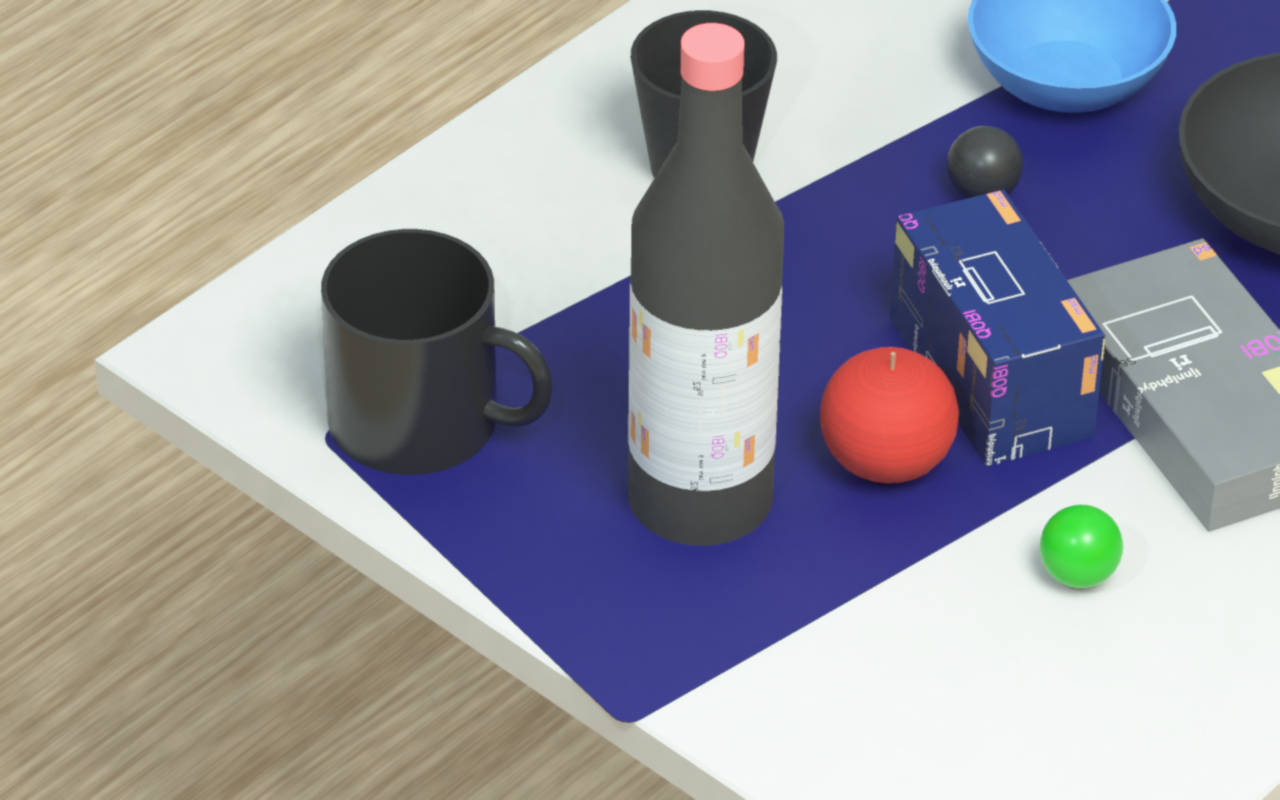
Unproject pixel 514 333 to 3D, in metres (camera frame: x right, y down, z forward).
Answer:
(-0.065, -0.034, 2.295)

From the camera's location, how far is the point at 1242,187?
2504mm

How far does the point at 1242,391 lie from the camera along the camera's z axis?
91.97 inches

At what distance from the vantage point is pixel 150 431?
339.0cm

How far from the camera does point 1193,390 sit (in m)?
2.336

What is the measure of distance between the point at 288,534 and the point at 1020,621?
114.2cm

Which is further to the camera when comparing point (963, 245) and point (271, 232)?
point (271, 232)

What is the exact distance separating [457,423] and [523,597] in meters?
0.108

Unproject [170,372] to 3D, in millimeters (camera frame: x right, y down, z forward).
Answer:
(-253, -15, 2392)

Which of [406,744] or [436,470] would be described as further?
[406,744]

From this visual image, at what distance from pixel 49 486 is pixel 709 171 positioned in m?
1.296

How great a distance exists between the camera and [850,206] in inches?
98.29

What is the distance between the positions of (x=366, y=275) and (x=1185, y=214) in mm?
476

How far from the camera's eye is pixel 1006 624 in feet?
7.416

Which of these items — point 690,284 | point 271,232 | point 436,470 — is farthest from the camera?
point 271,232

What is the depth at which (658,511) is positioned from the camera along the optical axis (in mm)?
2291

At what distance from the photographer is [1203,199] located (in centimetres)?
244.8

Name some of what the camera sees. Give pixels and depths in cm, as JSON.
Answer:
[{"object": "ball", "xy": [984, 162], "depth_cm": 247.0}, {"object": "box", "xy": [997, 326], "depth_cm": 231.2}]
